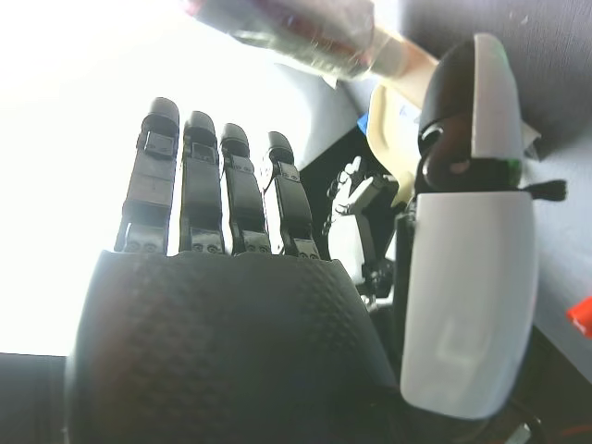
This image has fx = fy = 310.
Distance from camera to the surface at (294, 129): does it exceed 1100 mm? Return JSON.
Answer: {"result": false}
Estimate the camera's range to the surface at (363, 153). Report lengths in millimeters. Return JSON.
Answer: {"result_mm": 643}
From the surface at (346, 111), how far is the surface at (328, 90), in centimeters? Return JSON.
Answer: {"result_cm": 5.5}
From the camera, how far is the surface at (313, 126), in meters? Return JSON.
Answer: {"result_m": 0.565}
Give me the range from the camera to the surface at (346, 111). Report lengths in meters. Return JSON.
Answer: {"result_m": 0.575}
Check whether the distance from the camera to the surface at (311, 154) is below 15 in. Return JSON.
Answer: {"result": false}
